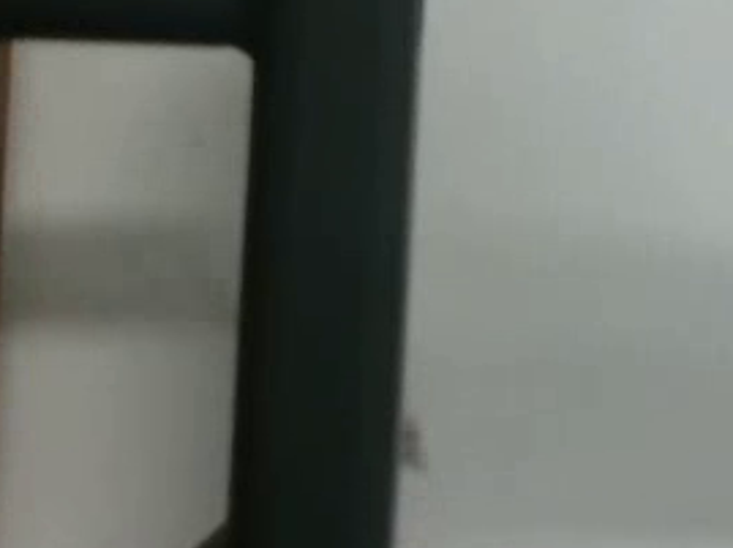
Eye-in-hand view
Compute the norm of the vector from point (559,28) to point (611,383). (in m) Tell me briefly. The actual distance between point (559,28) and point (611,383) is close to 0.05 meters.
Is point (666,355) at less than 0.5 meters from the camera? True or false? true
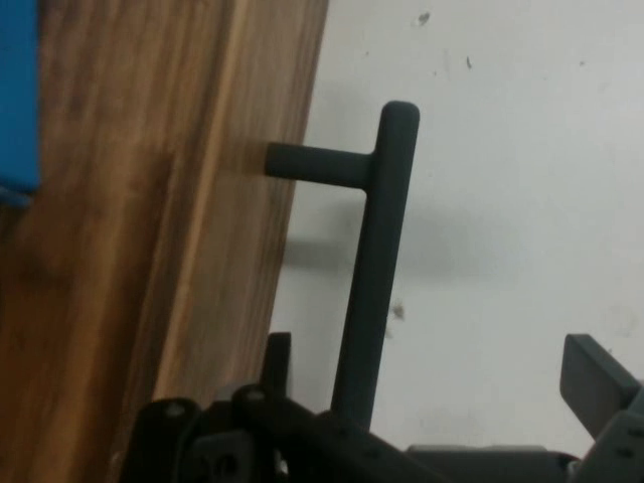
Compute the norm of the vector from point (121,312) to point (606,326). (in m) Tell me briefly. The actual distance between point (121,312) and point (606,326) is close to 0.21 meters.
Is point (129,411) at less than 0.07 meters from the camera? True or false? false
